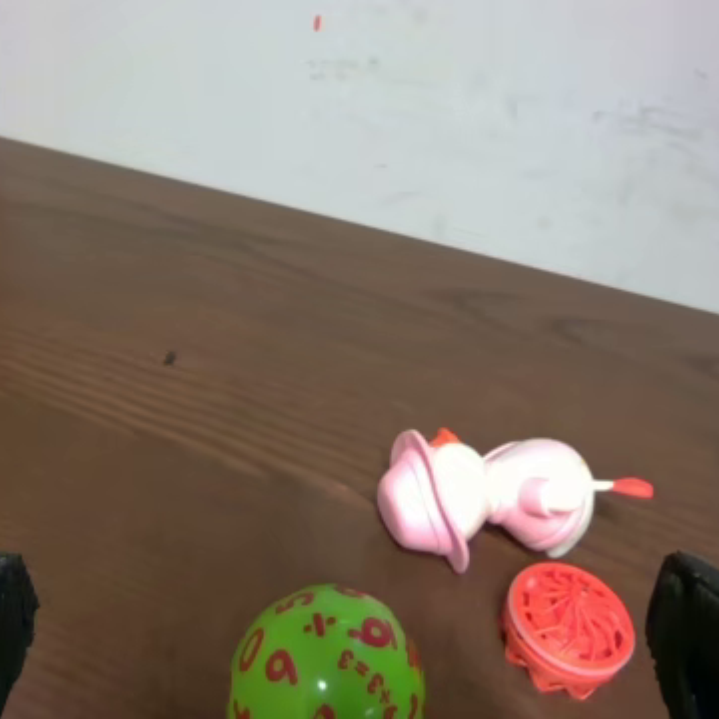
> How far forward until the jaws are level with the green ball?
Approx. 2.4 inches.
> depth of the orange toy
The orange toy sits about 10.4 inches away.
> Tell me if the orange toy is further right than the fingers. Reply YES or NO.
YES
